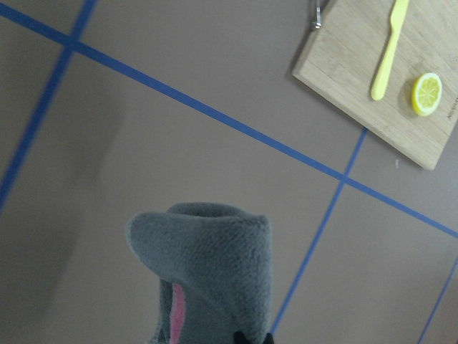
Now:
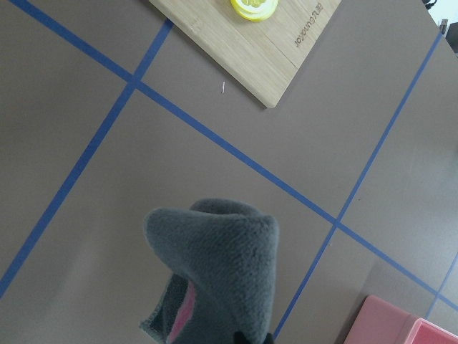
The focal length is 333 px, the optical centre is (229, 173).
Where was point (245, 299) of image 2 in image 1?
moved
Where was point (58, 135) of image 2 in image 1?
hidden
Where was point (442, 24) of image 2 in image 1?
out of view
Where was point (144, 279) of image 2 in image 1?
[312, 317]
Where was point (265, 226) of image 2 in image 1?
moved
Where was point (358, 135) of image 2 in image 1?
out of view
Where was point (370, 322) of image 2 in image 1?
out of view
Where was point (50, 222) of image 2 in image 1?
hidden
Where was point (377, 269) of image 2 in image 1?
out of view
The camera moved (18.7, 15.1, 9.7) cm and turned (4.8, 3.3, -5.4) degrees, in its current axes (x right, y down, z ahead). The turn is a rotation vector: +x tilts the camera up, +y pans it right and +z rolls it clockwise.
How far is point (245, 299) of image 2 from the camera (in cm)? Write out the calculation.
In image 1: it moved, so can't triangulate
Depth ≈ 13.5 cm
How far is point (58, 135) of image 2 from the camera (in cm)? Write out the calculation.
In image 1: hidden, so can't triangulate
Depth ≈ 35.1 cm
